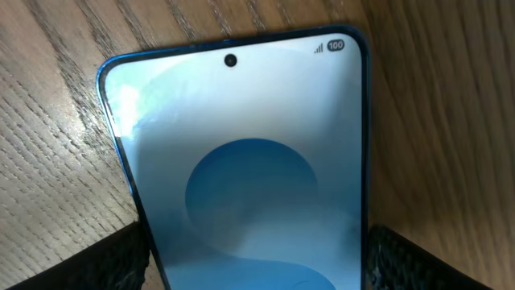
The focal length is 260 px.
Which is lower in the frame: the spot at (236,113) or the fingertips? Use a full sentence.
The fingertips are lower in the frame.
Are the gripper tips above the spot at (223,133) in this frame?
No.
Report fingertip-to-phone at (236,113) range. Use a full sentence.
The gap from the gripper tips to the phone is around 4.6 centimeters.
